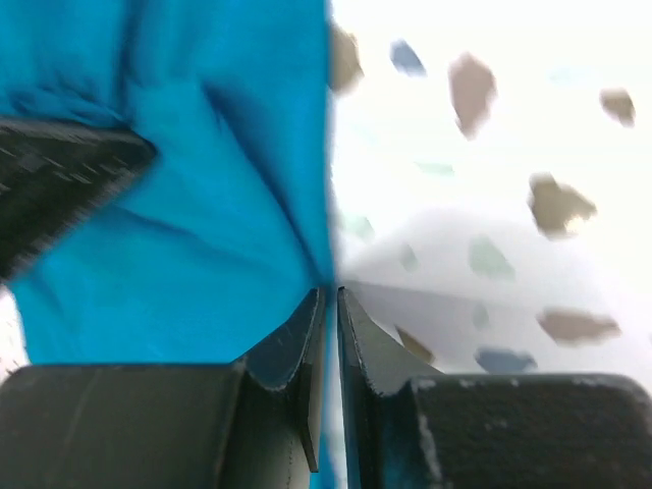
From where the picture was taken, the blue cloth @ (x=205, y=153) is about 0.15 meters away.
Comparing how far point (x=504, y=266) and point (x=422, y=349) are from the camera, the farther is point (x=422, y=349).
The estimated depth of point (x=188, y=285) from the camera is 0.17 meters.
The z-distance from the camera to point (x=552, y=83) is 0.10 meters.
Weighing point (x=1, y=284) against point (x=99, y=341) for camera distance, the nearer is point (x=1, y=284).
